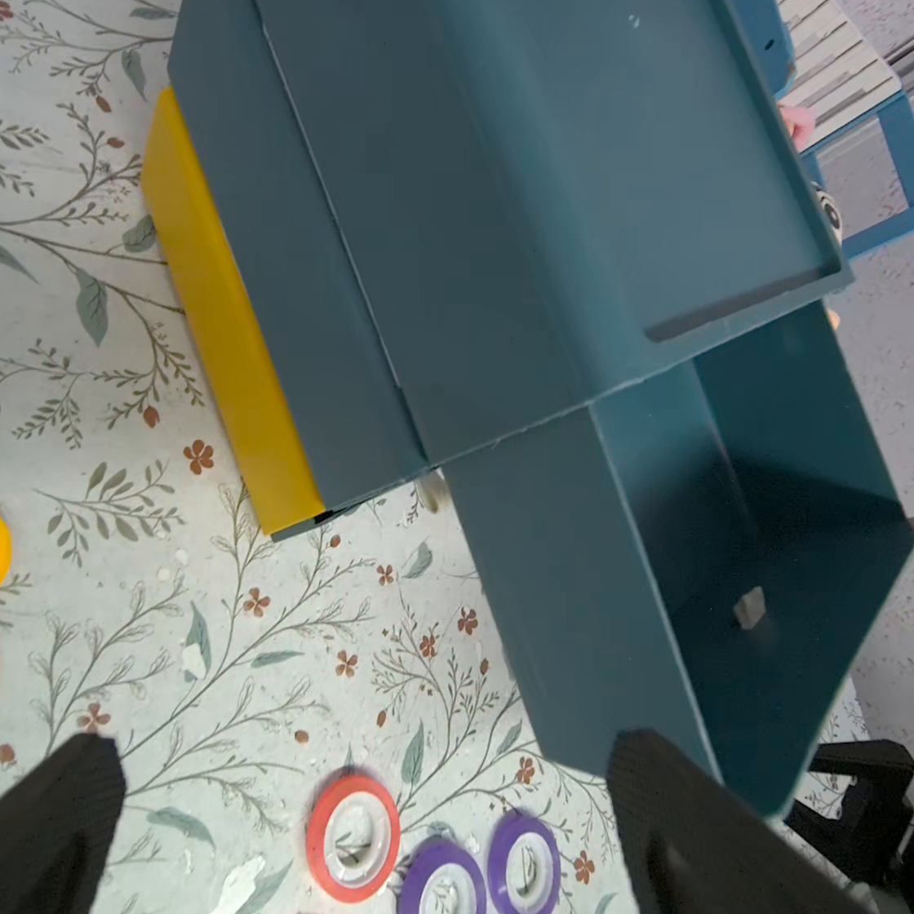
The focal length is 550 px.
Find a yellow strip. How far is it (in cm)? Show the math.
Position in the image: (224, 326)
Edges: (152, 129), (295, 524)
Apparent span = sqrt((295 - 152)**2 + (524 - 129)**2) = 420 px
Actual span ~ 19.4 cm
Depth = focal length * actual span / apparent span = 550 * 19.4 / 420 = 25.4 cm
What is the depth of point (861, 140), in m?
0.66
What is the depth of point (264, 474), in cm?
26.9
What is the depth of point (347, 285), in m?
0.18
